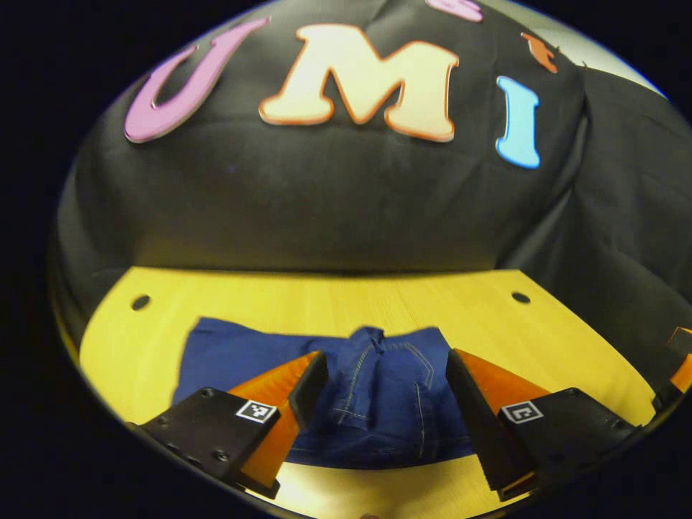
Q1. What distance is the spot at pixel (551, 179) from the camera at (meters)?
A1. Depth: 0.383 meters.

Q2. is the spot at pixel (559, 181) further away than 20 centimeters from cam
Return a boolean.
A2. true

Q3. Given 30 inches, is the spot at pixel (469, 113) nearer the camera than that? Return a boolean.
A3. true

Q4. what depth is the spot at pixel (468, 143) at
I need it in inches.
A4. Somewhere near 13.3 inches.

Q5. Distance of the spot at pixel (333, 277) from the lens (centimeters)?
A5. Roughly 48.7 centimeters from the viewpoint.

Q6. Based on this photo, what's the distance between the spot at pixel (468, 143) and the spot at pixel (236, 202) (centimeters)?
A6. 43.7 centimeters or so.

